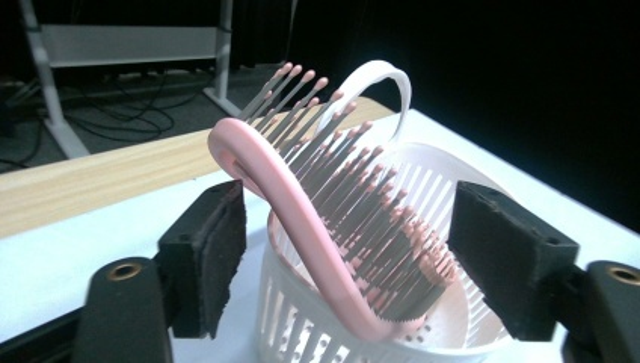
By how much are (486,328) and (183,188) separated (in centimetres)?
24.5

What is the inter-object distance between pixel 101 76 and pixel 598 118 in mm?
2039

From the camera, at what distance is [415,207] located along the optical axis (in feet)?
0.832

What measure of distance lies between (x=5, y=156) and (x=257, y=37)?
142.3 cm

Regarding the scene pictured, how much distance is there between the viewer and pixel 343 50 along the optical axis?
1.437 meters

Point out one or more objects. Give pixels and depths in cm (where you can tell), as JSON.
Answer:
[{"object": "basket", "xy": [467, 318], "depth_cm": 20.8}, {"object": "hairbrush", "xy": [332, 227]}]

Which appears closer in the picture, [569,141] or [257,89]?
[569,141]

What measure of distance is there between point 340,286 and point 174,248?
3.8 cm

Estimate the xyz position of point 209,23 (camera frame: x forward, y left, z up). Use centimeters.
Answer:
(155.8, 53.1, 75.6)

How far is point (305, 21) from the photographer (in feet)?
4.572

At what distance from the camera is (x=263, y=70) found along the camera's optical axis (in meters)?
2.250

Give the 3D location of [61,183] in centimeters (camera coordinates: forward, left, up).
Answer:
(28.1, 22.4, -0.2)

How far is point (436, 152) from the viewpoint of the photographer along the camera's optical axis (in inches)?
9.04

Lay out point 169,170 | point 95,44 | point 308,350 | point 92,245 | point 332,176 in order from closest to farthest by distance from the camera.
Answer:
point 332,176, point 308,350, point 92,245, point 169,170, point 95,44

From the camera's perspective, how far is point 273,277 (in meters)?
0.135

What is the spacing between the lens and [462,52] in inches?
45.01

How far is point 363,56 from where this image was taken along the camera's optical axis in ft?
4.732

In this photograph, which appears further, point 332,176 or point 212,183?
point 212,183
